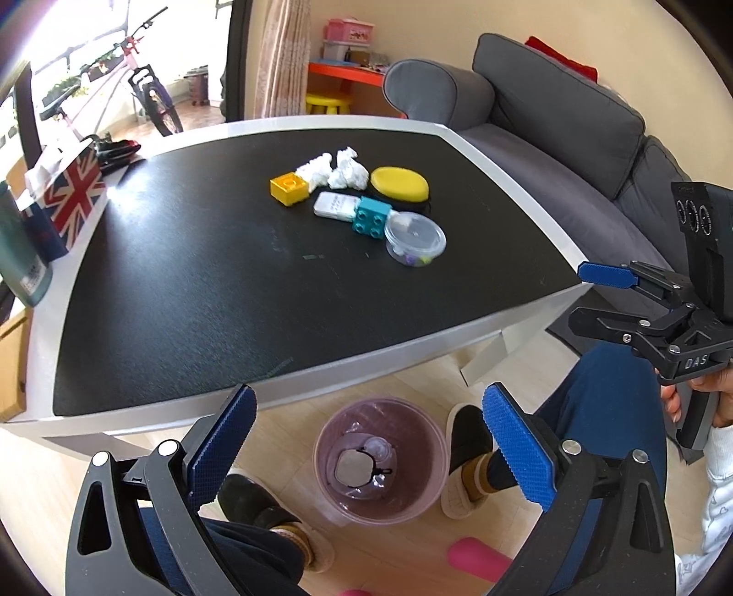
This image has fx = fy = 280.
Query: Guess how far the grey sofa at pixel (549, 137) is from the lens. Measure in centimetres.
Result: 79.1 cm
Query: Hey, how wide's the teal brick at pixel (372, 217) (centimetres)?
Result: 3.0 cm
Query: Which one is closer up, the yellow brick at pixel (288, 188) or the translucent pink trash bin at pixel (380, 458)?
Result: The yellow brick
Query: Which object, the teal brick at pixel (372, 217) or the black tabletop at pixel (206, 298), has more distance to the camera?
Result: The teal brick
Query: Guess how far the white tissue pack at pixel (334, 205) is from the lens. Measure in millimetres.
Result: 286 mm
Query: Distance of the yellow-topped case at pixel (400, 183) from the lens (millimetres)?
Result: 303 mm
